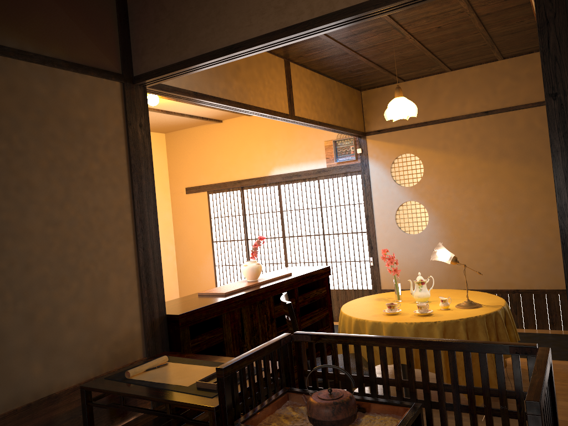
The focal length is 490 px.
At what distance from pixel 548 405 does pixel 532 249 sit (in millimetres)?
4164

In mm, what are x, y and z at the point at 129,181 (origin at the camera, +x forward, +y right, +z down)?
(3011, -946, -108)

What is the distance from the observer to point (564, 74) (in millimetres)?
1879

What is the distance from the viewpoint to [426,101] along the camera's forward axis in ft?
19.7

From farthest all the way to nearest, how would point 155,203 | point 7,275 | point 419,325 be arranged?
point 419,325 → point 155,203 → point 7,275

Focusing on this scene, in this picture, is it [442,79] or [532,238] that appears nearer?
[532,238]

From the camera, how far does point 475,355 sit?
3441mm

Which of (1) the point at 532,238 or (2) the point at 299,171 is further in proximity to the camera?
(2) the point at 299,171

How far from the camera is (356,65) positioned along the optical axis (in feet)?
17.3

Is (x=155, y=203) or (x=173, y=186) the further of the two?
(x=173, y=186)

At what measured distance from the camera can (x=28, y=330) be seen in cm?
239

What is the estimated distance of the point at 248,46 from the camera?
2.63 meters

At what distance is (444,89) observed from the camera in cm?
589

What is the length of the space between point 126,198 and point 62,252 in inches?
20.7

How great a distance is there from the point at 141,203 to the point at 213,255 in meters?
4.85

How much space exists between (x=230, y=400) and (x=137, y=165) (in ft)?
5.31

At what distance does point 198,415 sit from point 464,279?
13.2 feet

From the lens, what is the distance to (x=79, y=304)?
2.64m

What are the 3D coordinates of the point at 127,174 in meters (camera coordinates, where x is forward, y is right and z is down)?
(3.01, -0.95, -0.15)

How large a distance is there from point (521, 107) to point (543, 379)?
4.57 meters

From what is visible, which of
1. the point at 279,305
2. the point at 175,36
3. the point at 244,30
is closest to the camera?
the point at 244,30

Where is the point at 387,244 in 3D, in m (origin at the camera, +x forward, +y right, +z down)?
(6.31, 1.33, 0.58)

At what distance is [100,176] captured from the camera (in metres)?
2.83
